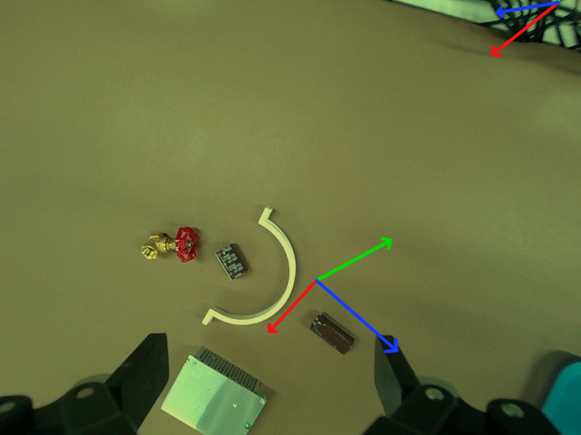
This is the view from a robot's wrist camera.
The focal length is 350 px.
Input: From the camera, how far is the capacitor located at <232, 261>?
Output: 50.4 cm, roughly.
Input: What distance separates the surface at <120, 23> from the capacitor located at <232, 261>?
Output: ~39.0 cm
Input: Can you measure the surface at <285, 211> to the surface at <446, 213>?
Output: Looks like 23.2 cm.
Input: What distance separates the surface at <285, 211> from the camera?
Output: 51.9 cm from the camera.
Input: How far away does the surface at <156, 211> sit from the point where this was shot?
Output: About 53.4 cm.
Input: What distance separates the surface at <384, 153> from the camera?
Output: Roughly 50.1 cm from the viewpoint.
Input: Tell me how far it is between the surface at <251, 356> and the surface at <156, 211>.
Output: It comes to 26.7 cm.
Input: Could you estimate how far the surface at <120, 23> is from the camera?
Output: Approximately 51.6 cm.
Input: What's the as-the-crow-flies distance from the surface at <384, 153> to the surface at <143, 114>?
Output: Straight line: 36.1 cm.
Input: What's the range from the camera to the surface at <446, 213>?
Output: It's roughly 50.2 cm from the lens.
